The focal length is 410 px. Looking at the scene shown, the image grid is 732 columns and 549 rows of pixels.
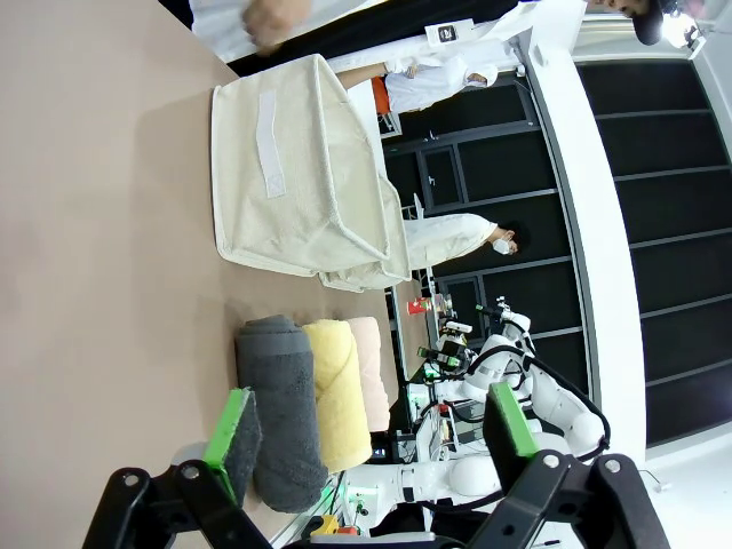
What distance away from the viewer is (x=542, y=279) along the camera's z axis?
4.397 meters

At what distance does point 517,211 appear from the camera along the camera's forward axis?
4.387 meters

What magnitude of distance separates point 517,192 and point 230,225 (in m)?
4.455

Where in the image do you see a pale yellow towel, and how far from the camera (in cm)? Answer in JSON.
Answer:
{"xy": [337, 389], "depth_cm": 56.2}

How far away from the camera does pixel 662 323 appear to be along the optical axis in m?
3.728

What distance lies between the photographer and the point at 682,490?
2.580 metres

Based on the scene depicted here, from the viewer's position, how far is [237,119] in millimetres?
433

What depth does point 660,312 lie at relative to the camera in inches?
146.92

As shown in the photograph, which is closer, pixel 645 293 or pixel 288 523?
pixel 288 523

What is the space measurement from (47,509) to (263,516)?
27.6 cm

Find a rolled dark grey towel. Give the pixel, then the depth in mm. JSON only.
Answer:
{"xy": [280, 412], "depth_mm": 387}

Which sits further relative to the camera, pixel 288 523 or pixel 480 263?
pixel 480 263

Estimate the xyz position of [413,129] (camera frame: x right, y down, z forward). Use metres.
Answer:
(0.578, -1.782, 4.637)

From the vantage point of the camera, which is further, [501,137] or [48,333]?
[501,137]

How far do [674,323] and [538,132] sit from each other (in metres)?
2.687

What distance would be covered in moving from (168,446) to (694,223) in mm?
5165

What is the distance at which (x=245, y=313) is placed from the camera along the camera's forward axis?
1.508 ft

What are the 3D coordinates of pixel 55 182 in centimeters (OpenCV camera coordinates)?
(-21.1, -6.7, 22.1)

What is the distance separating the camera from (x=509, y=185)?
4.384 metres
